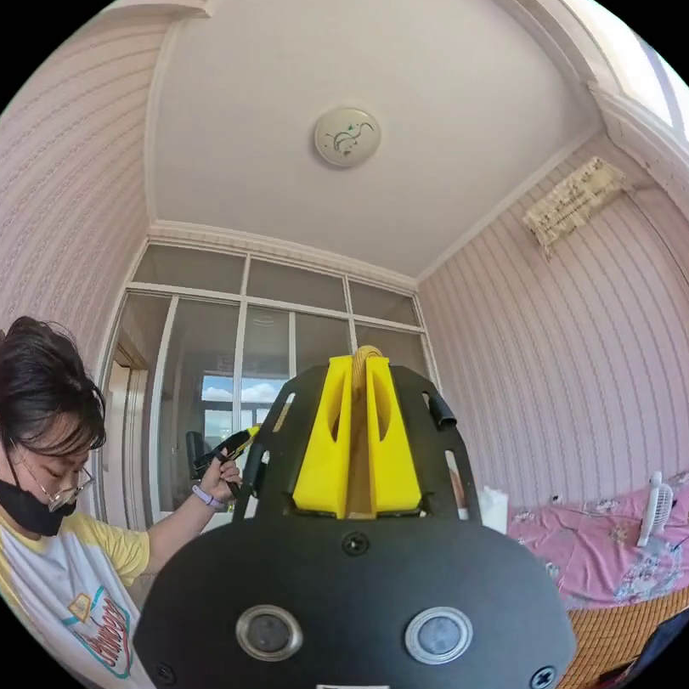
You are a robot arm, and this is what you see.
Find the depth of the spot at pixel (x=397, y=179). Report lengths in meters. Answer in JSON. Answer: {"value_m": 1.64}
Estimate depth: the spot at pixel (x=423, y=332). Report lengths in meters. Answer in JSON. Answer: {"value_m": 2.57}
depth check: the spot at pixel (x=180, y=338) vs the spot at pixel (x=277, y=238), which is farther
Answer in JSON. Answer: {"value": "spot at pixel (x=277, y=238)"}
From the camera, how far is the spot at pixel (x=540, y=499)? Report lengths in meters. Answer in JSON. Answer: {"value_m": 1.25}
